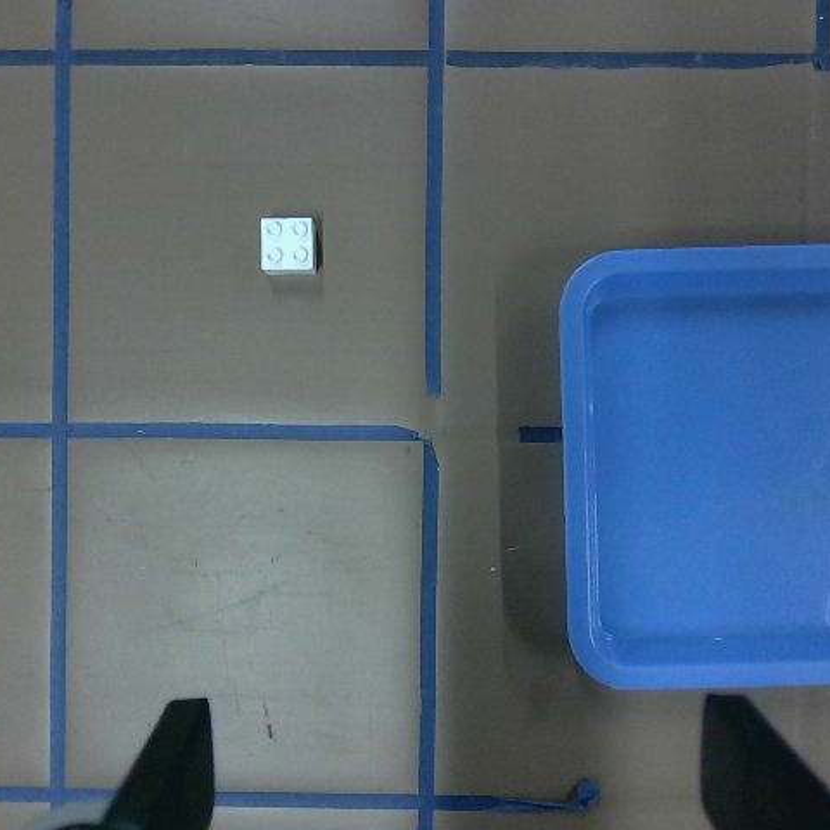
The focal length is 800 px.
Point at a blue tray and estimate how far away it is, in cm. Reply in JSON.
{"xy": [758, 389], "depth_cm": 50.8}
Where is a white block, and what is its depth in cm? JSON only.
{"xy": [287, 237], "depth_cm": 50.4}
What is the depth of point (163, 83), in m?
0.518
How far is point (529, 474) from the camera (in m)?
0.516
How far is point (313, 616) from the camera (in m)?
0.520
